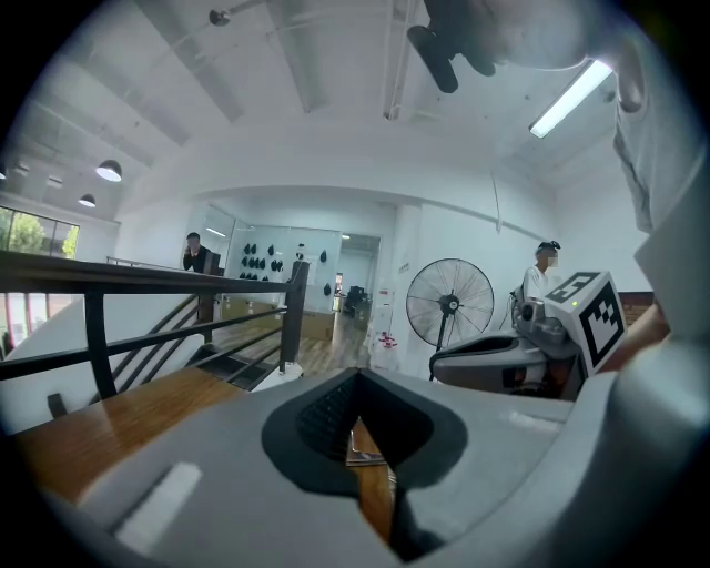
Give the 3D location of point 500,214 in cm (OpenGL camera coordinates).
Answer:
(176.8, 89.5, -158.6)

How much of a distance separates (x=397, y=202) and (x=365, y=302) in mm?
2945

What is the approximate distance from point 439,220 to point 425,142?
1099 millimetres

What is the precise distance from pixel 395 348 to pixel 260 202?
4356mm

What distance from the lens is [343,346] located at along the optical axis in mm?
2943

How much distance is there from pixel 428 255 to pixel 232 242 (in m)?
3.985

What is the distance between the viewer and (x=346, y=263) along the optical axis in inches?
174.25

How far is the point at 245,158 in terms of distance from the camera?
1.721m

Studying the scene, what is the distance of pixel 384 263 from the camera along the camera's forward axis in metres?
3.432

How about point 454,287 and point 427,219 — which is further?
point 427,219

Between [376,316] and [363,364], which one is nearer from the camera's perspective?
[363,364]

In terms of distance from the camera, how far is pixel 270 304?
3143mm

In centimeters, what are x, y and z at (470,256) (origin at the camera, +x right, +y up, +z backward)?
(126.1, 34.0, -162.9)

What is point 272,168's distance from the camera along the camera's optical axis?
1.693m

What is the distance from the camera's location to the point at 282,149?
66.93 inches

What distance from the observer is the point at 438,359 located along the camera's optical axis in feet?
0.498

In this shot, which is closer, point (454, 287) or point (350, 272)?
point (454, 287)
